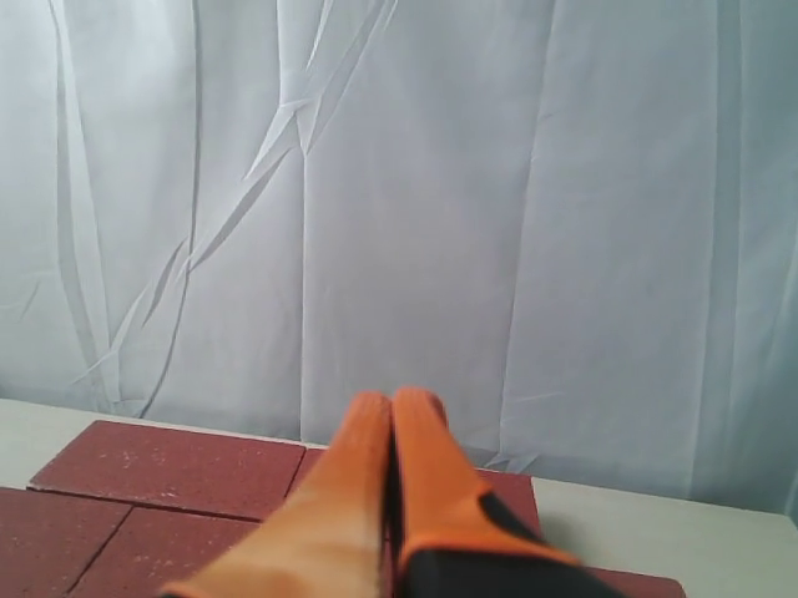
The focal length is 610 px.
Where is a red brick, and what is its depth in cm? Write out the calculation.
Position in the image: (195, 472)
Edges: (60, 454), (289, 484)
Size in pixels = sqrt((289 - 60)^2 + (484 - 454)^2) = 231 px
Actual size: about 23.2 cm
Distance = focal length * actual size / size in pixels = 610 * 23.2 / 231 = 61.3 cm
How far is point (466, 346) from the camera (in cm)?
70.3
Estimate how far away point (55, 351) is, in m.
0.802
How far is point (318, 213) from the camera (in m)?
0.687
